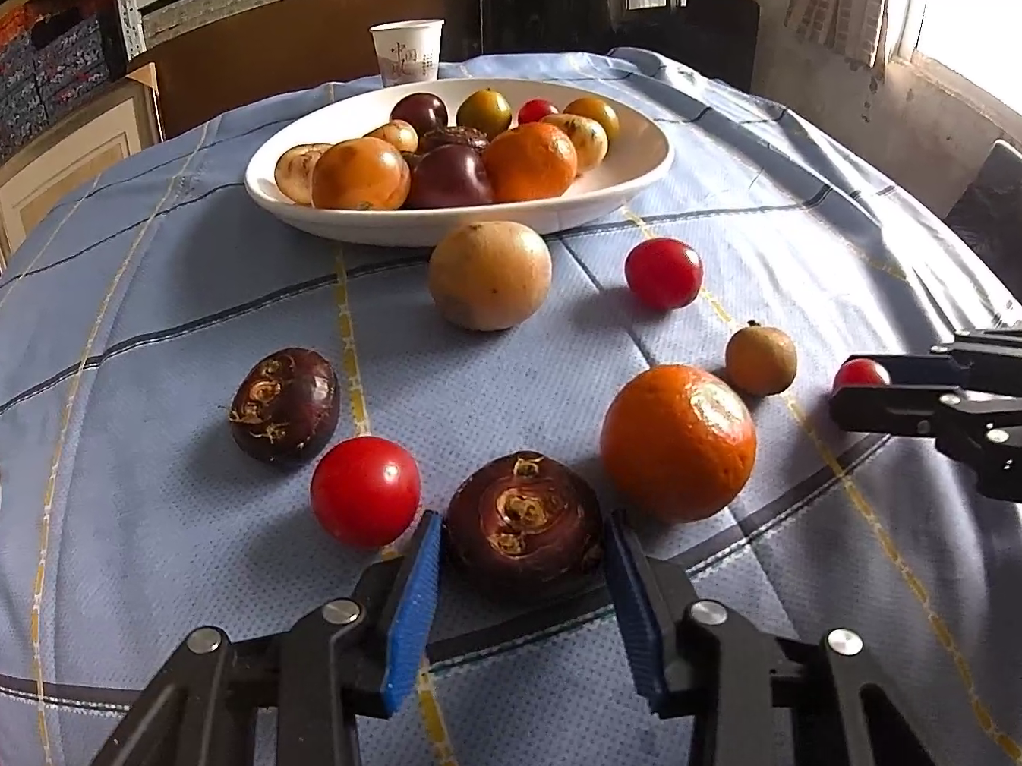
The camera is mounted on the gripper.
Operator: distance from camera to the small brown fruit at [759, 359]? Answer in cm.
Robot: 15.4 centimeters
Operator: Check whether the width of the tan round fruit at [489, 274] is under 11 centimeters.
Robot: yep
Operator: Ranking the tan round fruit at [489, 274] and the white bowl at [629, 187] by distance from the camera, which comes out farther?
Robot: the white bowl
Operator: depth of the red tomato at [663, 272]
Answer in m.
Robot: 0.175 meters
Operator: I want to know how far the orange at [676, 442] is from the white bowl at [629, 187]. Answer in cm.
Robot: 13.1 centimeters
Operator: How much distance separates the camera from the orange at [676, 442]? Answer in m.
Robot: 0.111 meters
